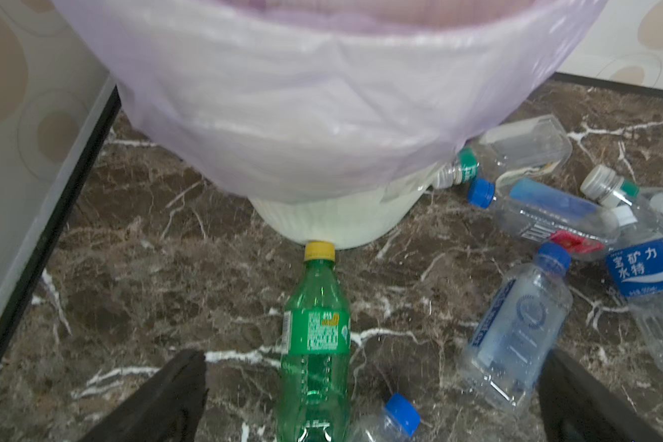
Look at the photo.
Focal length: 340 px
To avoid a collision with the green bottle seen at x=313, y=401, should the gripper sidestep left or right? Right
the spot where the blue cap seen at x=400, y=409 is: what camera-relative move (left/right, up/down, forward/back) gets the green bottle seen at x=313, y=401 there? Right: 7.1 centimeters, down: 1.8 centimeters, forward: 1.9 centimeters
